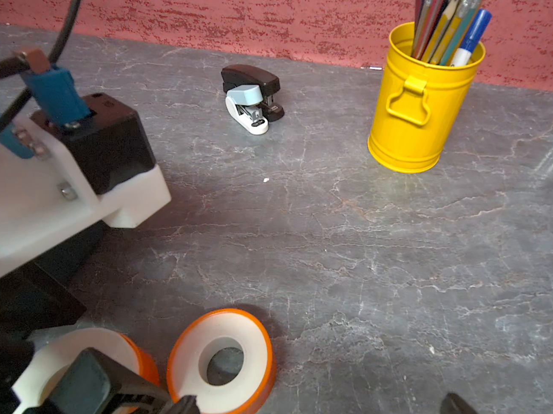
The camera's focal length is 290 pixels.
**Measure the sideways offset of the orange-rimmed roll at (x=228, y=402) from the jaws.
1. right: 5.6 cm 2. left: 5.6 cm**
2

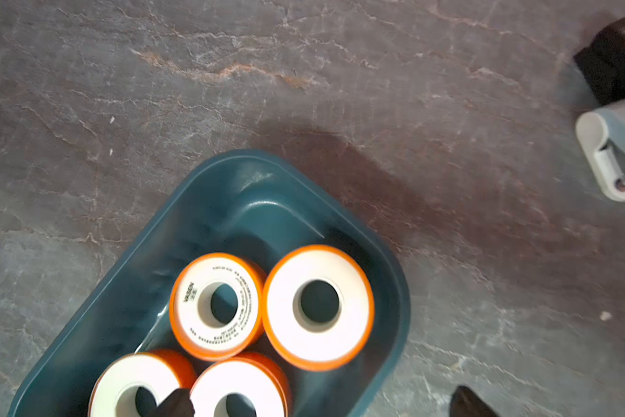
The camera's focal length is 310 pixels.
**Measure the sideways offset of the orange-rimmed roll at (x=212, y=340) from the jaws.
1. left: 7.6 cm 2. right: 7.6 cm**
1

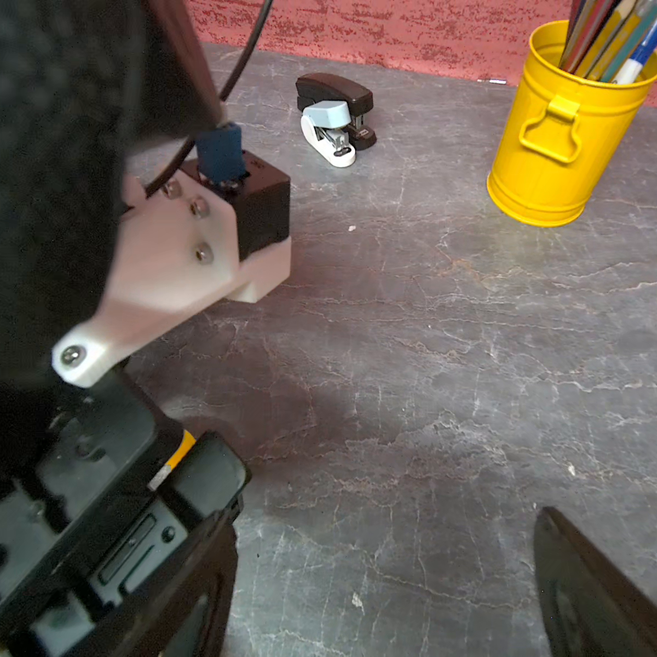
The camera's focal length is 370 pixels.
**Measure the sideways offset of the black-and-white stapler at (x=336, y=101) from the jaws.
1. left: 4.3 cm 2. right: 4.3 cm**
1

